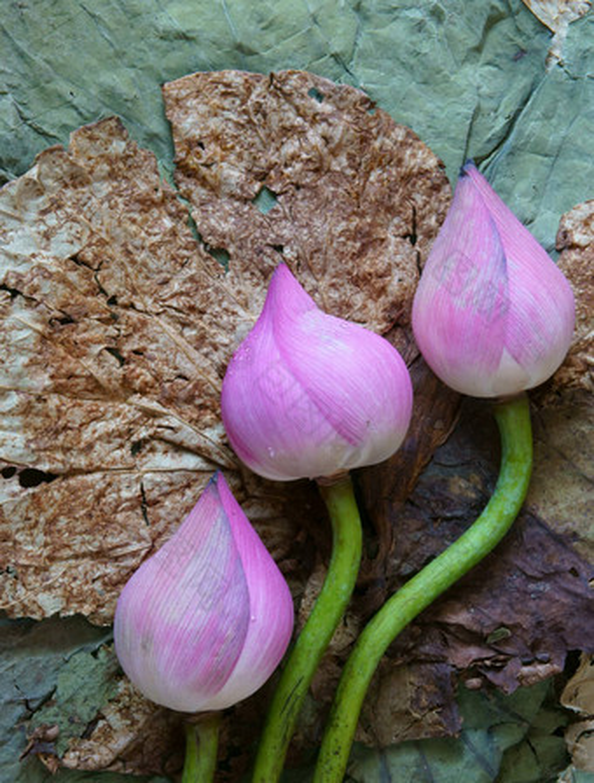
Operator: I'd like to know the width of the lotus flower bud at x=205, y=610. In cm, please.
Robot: 6.7 centimetres.
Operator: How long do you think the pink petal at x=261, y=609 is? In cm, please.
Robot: 8.6 centimetres.
